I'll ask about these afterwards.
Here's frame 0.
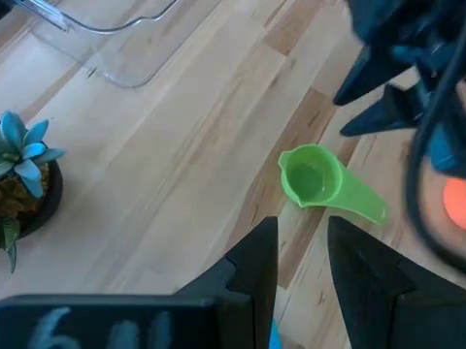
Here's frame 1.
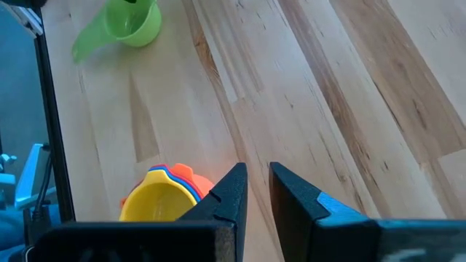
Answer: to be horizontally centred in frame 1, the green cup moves right.
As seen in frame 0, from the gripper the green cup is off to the right.
